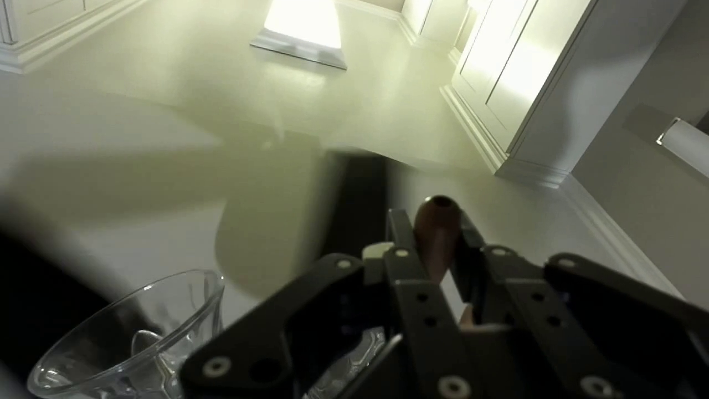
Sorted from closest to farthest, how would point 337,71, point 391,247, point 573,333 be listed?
point 573,333, point 391,247, point 337,71

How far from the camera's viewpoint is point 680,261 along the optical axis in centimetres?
132.3

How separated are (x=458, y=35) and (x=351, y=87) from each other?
1.666 metres

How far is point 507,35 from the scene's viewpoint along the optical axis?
6.446 ft

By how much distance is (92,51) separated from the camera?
169.1 cm

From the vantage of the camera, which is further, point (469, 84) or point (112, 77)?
point (469, 84)

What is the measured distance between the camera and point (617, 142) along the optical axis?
5.383 feet

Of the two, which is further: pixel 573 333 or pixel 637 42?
pixel 637 42

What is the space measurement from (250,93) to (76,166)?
0.822 m

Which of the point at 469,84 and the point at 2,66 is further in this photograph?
the point at 469,84

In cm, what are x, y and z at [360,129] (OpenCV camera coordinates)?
(1.5, -31.6, 179.7)

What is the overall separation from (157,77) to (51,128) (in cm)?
53.5

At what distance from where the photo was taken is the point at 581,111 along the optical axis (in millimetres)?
1666

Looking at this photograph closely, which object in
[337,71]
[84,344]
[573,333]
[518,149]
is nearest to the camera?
[573,333]

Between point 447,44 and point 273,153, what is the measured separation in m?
2.548

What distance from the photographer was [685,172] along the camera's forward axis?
1358mm

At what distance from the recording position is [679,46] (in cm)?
145.9

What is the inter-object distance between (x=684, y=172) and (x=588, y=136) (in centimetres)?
42.6

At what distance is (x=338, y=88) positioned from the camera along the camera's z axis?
2116mm

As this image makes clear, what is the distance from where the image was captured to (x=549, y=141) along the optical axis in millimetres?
1732

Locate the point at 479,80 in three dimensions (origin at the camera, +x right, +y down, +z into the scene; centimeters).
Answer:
(65.2, -64.0, 215.2)

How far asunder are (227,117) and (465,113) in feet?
4.168

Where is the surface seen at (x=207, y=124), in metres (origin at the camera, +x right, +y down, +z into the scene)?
(-0.543, -0.279, 1.485)
